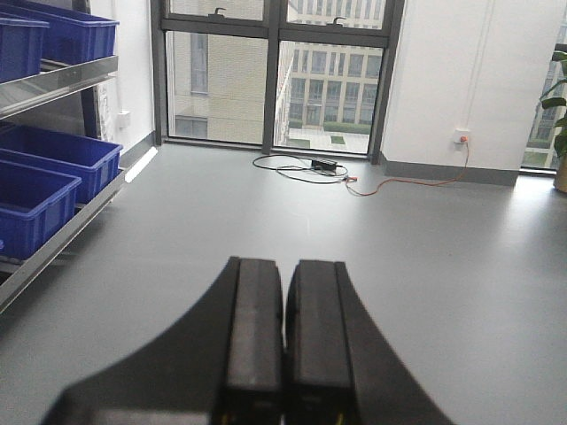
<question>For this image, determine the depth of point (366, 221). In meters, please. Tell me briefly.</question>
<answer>Approximately 2.23m.</answer>
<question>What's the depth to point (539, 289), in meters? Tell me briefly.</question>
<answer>I'd say 1.86m.</answer>
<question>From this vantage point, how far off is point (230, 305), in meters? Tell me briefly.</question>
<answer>Point (230, 305) sits about 0.10m away.</answer>
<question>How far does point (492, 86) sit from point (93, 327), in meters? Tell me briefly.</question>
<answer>2.71m or so.</answer>
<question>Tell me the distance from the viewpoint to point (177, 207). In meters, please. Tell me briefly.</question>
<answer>2.24m.</answer>
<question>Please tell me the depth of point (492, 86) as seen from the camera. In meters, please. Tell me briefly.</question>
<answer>About 2.87m.</answer>
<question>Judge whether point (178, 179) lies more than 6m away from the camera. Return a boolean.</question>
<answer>False</answer>
